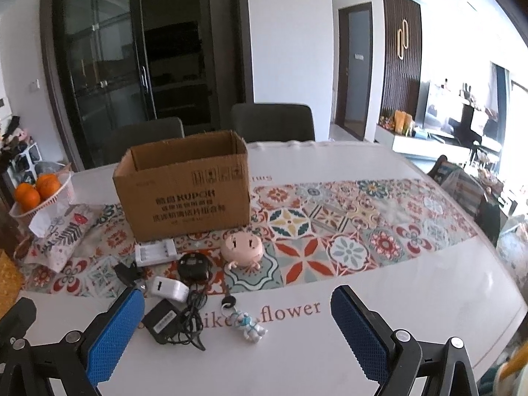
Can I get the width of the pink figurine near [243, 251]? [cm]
~7 cm
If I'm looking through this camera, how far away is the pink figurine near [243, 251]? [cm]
~35 cm
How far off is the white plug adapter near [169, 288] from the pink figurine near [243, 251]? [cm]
~13 cm
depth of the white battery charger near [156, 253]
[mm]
~388 mm
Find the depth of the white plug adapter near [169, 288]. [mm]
~293 mm
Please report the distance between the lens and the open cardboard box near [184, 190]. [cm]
~37 cm
